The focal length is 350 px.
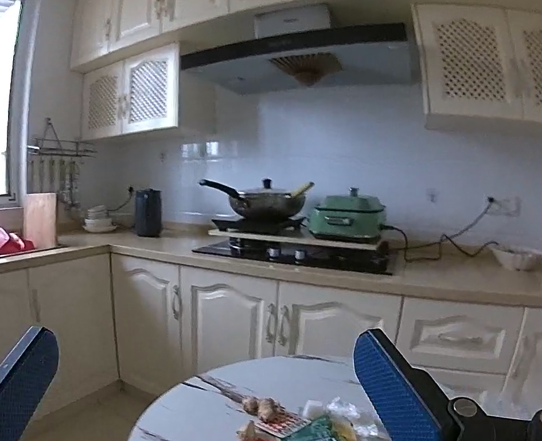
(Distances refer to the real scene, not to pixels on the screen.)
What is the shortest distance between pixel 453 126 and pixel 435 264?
1.822 feet

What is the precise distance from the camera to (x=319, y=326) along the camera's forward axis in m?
1.102

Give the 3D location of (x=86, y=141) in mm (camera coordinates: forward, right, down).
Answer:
(1899, -1096, -492)

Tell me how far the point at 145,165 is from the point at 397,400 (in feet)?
7.262

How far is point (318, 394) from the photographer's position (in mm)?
570

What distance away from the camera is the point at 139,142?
2.119m

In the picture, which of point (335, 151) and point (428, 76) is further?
point (335, 151)

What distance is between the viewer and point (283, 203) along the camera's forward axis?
4.399ft

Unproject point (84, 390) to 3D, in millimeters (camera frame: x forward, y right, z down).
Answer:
(1304, -812, 779)

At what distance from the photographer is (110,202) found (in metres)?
2.133

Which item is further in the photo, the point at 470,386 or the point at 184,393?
the point at 470,386

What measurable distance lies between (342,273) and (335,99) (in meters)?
0.897

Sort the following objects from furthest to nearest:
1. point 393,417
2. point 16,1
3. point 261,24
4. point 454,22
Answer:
1. point 16,1
2. point 261,24
3. point 454,22
4. point 393,417

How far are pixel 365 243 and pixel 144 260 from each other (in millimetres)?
869

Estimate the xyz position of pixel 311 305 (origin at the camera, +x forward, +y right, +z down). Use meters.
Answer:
(1.108, 0.133, 0.267)

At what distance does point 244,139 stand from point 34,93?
1.224 m

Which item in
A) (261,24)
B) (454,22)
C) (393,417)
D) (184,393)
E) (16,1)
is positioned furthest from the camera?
(16,1)

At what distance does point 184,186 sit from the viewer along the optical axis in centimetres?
200.0

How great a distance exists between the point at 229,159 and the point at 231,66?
607mm

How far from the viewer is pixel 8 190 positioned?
159.2 cm

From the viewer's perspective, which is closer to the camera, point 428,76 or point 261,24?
point 428,76

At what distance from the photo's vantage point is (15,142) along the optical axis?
1.574 m

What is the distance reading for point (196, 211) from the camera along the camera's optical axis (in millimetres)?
1977
